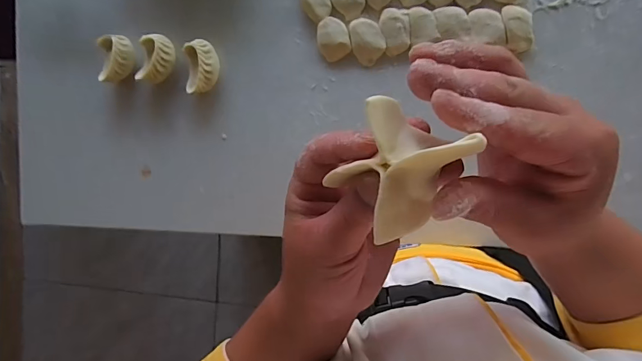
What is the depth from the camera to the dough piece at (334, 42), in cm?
52.2
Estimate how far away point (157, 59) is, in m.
0.53
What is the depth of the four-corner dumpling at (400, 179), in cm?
18.3
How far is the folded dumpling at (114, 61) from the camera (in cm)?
55.5
